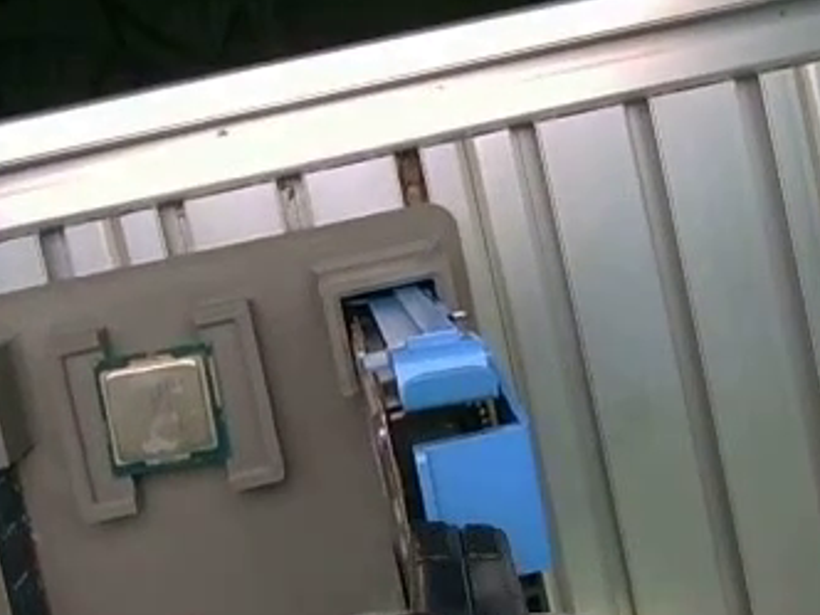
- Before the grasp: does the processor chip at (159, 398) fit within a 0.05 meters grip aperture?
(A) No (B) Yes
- B
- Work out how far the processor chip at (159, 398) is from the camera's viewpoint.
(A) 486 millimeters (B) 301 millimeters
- B
